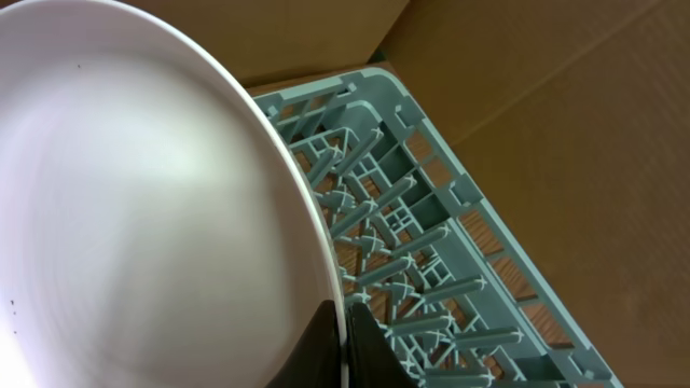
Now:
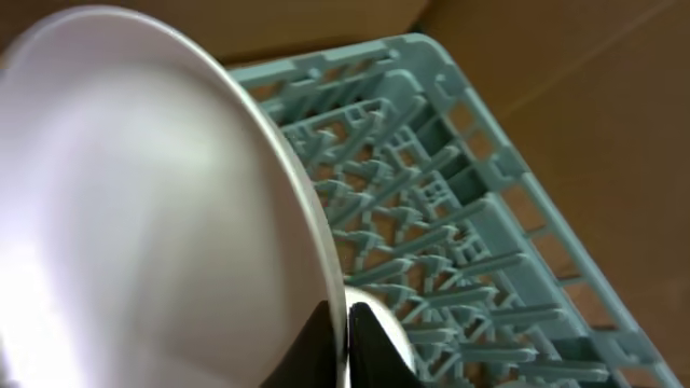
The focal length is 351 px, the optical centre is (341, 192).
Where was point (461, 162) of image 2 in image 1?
[424, 188]
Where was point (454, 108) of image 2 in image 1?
[412, 137]
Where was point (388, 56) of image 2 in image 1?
[348, 90]
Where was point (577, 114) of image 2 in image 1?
[530, 140]
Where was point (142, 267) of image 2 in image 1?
[84, 327]
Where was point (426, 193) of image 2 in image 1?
[389, 220]
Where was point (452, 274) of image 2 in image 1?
[418, 299]
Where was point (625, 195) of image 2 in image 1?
[577, 215]
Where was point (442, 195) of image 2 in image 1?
[405, 221]
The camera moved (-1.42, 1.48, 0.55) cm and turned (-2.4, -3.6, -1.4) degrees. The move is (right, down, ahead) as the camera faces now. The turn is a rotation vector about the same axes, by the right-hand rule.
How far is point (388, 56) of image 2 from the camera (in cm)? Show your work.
Same point in image 1: (348, 90)
Lens distortion: small
Corrected for the turn = (348, 90) rotated by (2.4, 3.6, 1.4) degrees = (373, 74)
Shift in y = 74 - 56 = 18 px
Pixels from centre = 74 - 192 = -118 px
Depth = (focal length * move down - pixels from centre * move ahead) / shift = (351 * 1.48 - (-118) * 0.55) / 18 = (519.48 - (-64.9)) / 18 = 584.38 / 18 = 32.5 cm
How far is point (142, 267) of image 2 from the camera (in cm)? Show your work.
Same point in image 1: (84, 327)
Lens distortion: small
Corrected for the turn = (84, 327) rotated by (2.4, 3.6, 1.4) degrees = (117, 299)
Shift in y = 299 - 267 = 32 px
Pixels from centre = 299 - 192 = 107 px
Depth = (focal length * move down - pixels from centre * move ahead) / shift = (351 * 1.48 - 107 * 0.55) / 32 = (519.48 - 58.85) / 32 = 460.63 / 32 = 14.4 cm
